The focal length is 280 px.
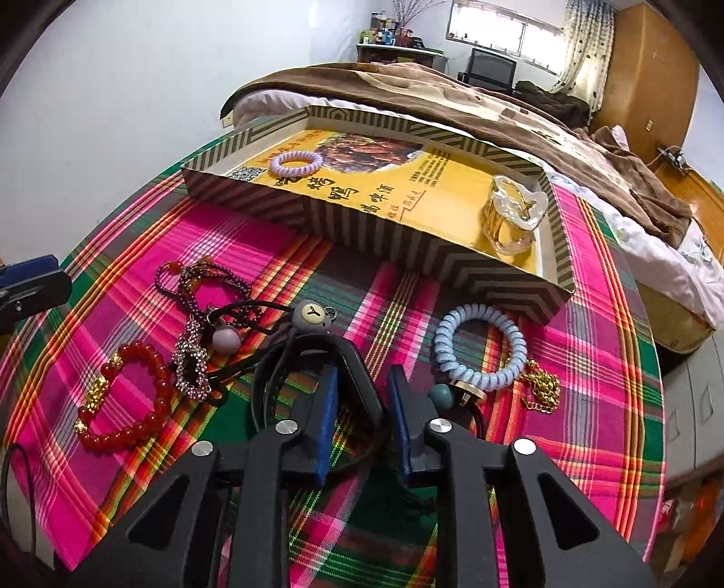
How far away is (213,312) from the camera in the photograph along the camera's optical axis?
0.13 m

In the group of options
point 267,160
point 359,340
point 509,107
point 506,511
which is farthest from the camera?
point 509,107

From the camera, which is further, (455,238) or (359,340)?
(455,238)

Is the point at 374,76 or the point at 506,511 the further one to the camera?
the point at 374,76

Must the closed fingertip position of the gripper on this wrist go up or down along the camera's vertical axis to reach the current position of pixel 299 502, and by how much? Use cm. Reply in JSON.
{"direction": "down", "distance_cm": 4.7}

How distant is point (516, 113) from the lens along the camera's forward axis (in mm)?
883

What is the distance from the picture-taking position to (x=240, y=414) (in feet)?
0.38

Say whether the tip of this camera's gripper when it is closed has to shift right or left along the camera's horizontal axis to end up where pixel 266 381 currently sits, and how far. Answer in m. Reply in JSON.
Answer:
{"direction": "left", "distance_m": 0.044}

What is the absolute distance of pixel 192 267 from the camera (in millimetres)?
157

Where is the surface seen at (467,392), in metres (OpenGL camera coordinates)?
(0.049, -0.041, -0.116)

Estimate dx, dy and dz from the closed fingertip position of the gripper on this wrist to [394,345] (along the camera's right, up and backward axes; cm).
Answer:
(1.7, 1.5, -1.5)

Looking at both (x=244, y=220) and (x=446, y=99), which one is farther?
(x=446, y=99)

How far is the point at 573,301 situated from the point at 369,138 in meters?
0.30

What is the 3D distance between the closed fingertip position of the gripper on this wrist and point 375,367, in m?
0.01

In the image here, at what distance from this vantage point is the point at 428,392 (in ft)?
0.42

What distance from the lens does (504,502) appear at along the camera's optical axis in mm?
57

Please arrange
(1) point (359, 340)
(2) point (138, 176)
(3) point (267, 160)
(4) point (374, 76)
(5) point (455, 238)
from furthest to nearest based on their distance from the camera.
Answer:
(2) point (138, 176) → (4) point (374, 76) → (3) point (267, 160) → (5) point (455, 238) → (1) point (359, 340)

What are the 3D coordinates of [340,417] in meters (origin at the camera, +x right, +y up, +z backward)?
(-0.009, -0.051, -0.119)

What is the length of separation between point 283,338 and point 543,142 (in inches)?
39.33

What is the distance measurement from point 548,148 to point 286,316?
0.94 meters

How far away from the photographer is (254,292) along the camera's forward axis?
0.16 meters

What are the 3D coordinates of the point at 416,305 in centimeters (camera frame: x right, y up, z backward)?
(3.3, -0.1, -16.1)

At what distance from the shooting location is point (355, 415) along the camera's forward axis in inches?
4.70

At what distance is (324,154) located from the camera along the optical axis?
271 millimetres

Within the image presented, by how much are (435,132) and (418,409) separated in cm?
33.0

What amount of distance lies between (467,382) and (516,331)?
4.7 cm

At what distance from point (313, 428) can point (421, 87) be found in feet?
3.58
